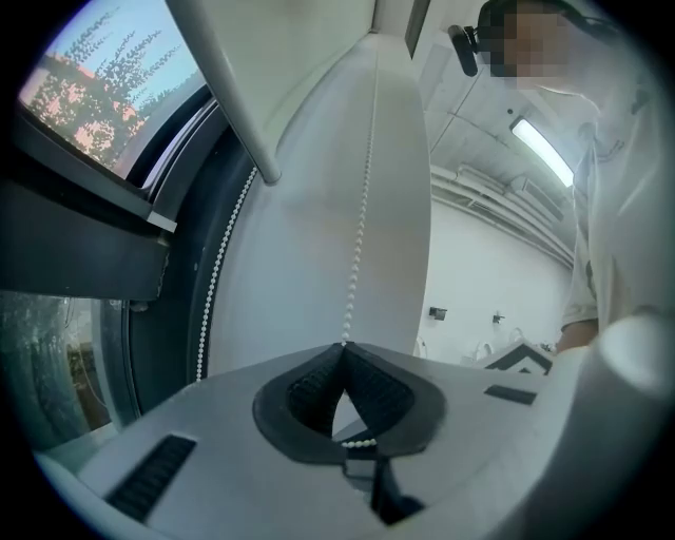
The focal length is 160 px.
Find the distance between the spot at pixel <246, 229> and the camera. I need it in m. 0.166 m
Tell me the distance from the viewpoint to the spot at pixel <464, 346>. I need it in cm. 156.0 cm
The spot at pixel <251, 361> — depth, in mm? 150 mm
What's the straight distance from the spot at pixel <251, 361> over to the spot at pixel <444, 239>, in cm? 218.5 cm
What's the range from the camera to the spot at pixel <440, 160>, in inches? 60.7 in
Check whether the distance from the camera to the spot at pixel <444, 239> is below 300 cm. yep
